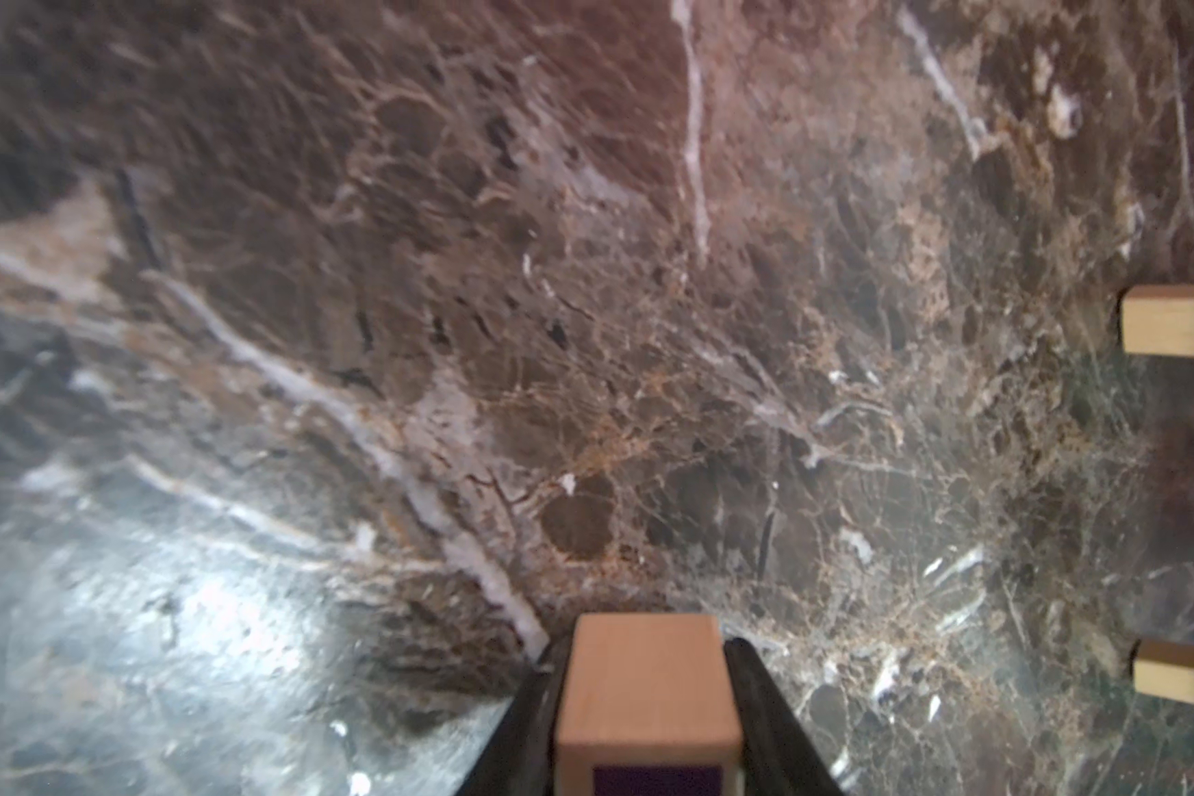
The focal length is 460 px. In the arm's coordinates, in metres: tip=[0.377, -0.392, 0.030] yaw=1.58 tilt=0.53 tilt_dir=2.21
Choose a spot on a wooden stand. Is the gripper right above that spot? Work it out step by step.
Wooden stand: pixel (1178, 320)
Going straight down, the gripper lands at: (642, 659)
Offset right in the picture ≈ 0.197 m
Offset up in the picture ≈ 0.063 m
Picture right, in the arm's axes = (cos(yaw), sin(yaw)) = (cos(1.58), sin(1.58)) = (-0.009, 1.000)
Picture up, in the arm's axes = (-sin(yaw), cos(yaw)) = (-1.000, -0.009)
Move = offset right * picture right + offset up * picture up = 0.197 * (-0.009, 1.000) + 0.063 * (-1.000, -0.009) = (-0.065, 0.196) m
Goal = tip + move = (0.377, -0.392) + (-0.065, 0.196) = (0.312, -0.196) m
Length of the move = sqrt((-0.065)^2 + 0.196^2) = 0.206 m
Lined up (within 0.02 m)? 0.206 >= 0.02, so no
